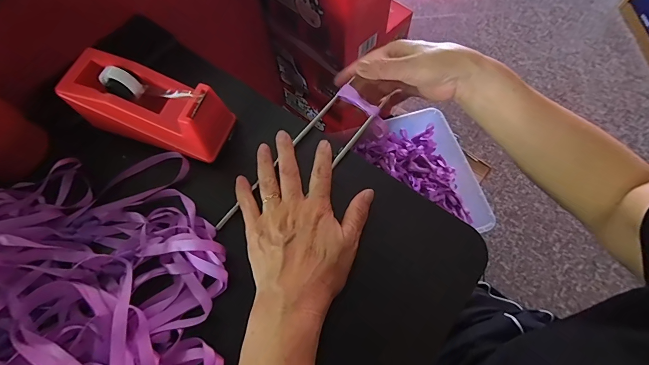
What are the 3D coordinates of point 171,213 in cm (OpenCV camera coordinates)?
(-14.7, 2.9, 33.7)

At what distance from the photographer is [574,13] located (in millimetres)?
1508

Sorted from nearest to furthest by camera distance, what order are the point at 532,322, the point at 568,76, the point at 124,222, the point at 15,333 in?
the point at 15,333 < the point at 124,222 < the point at 532,322 < the point at 568,76

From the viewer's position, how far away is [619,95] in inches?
51.48

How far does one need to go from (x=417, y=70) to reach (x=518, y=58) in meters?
1.280

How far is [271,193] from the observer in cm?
32.6

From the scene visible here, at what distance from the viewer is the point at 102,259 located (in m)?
0.308

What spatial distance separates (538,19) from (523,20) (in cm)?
5.5

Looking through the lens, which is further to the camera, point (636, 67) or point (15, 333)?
point (636, 67)

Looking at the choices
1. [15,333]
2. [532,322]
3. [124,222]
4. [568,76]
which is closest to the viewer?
[15,333]

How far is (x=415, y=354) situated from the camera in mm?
451

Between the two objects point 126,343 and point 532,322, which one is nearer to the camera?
point 126,343

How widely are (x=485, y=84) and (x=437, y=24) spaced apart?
4.258 ft

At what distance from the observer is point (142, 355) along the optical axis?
0.885ft

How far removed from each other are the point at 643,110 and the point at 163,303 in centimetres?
168.0

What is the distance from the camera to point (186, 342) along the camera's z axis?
0.286 metres

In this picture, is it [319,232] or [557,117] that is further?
[557,117]

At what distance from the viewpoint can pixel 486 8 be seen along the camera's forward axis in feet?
4.977

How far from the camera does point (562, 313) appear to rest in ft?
3.296

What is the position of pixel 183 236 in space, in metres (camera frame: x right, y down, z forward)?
(-0.125, 0.048, 0.312)

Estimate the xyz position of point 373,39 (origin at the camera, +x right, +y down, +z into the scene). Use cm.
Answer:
(8.3, -24.3, 59.6)

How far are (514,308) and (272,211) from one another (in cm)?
41.8

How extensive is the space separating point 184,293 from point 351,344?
0.766 feet
